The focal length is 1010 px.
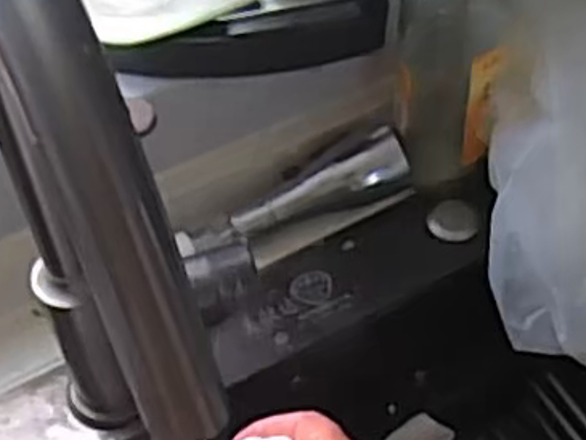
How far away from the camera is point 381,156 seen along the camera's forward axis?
2.108ft

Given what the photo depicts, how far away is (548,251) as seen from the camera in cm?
55.5

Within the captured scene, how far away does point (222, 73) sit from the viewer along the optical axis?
565 mm

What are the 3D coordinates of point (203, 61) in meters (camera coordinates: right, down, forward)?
(-0.048, -0.087, 0.556)

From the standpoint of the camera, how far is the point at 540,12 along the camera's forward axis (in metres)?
0.574

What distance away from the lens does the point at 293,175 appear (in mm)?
645

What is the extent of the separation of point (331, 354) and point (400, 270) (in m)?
0.094

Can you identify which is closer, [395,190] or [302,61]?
[302,61]

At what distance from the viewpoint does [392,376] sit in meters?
0.698

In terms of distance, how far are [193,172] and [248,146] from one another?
0.039 meters

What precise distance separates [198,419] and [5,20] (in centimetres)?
11.3

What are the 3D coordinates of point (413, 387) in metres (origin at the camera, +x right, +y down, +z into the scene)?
(0.084, 0.116, 0.694)

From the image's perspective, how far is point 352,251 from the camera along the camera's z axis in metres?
0.647

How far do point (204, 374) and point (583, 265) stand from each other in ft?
1.099

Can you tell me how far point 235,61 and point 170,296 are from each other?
1.059ft

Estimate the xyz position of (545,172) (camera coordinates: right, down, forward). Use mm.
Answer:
(141, -26, 549)

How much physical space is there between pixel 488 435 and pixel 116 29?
1.312 feet

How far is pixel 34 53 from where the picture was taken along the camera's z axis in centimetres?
23.3

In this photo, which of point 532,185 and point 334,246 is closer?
point 532,185

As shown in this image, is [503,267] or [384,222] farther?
[384,222]

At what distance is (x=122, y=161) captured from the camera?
0.243m
